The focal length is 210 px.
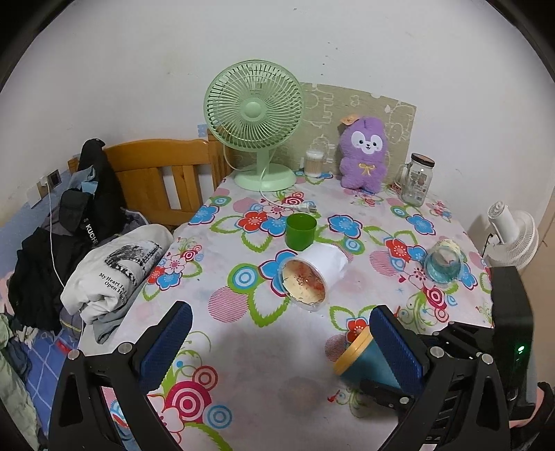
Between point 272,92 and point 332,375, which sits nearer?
point 332,375

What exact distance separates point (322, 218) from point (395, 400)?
1.237ft

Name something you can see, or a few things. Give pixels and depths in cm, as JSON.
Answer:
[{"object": "cup", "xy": [364, 361], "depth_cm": 16.3}, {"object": "green fan", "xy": [255, 121], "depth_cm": 39.0}]

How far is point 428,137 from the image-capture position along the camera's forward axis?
0.508 metres

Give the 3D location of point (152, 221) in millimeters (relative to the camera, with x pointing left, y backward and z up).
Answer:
(574, -837, 96)

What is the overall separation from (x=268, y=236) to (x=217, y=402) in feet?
0.960

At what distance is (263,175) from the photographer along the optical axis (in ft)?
1.849

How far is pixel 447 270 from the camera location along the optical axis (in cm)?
31.4

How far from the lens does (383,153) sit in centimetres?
51.1

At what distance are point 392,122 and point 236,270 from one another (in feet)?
2.011

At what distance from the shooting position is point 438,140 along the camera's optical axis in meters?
0.502

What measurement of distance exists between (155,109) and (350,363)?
86.1 cm

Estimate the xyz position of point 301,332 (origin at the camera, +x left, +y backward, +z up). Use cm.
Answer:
(-2.8, -25.1, -11.4)

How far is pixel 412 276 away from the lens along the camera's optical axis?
32.1cm

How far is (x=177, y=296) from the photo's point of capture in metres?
0.284

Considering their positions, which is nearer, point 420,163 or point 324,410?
point 324,410

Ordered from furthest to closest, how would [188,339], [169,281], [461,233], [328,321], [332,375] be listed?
[461,233], [169,281], [328,321], [188,339], [332,375]

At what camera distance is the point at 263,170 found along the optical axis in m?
0.558
